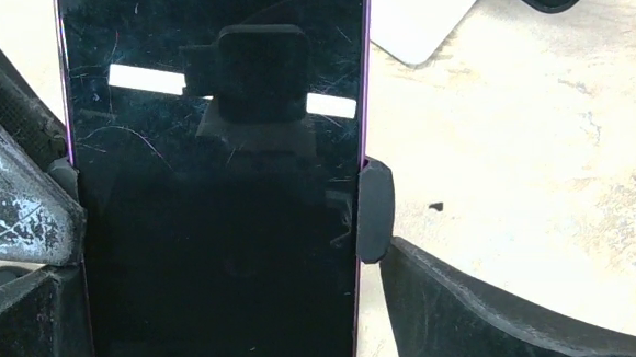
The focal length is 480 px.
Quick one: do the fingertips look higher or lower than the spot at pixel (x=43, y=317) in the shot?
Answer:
Higher
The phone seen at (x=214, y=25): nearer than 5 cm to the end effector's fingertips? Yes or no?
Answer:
No
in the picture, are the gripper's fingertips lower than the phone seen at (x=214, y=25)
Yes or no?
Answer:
Yes
